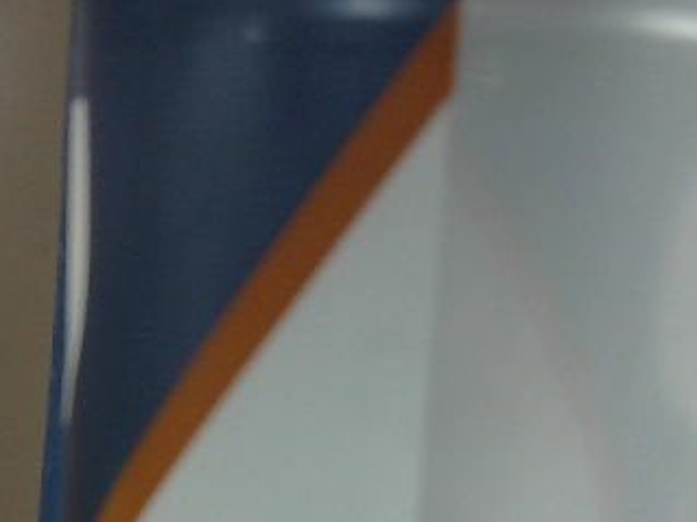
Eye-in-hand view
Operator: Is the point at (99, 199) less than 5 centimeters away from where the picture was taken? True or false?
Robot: False
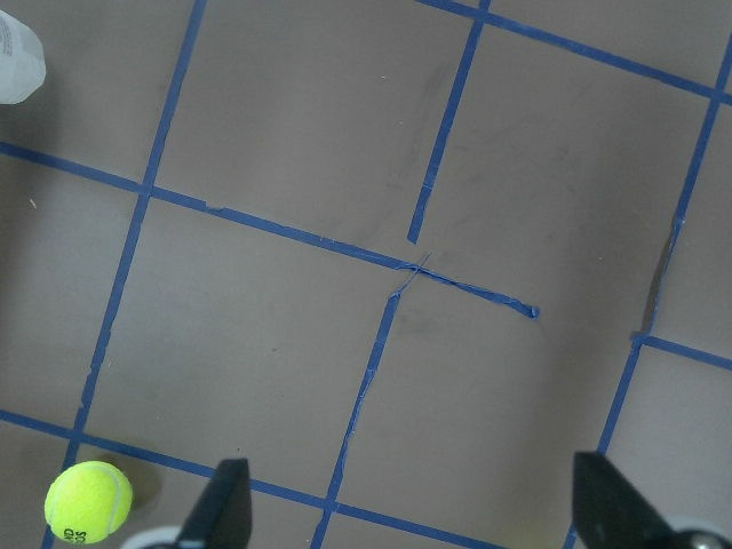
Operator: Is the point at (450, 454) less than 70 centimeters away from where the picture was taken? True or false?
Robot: True
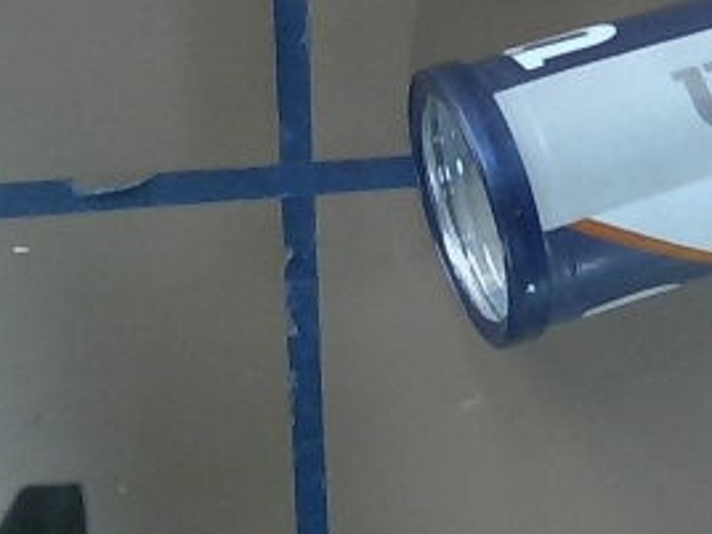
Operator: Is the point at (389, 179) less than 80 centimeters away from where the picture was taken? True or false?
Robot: True
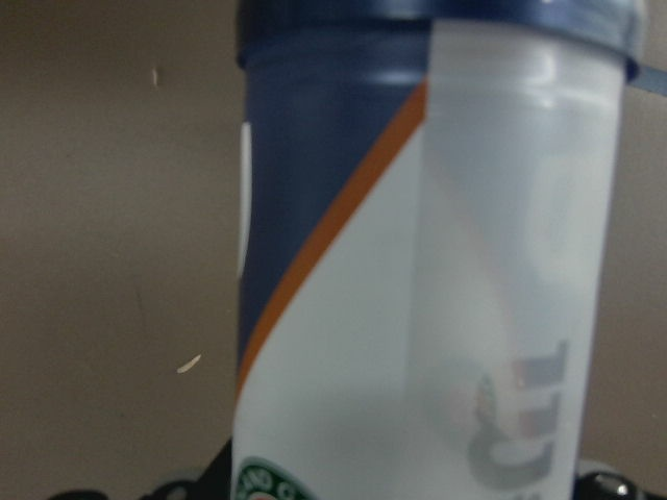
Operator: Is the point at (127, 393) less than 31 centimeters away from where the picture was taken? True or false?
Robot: True
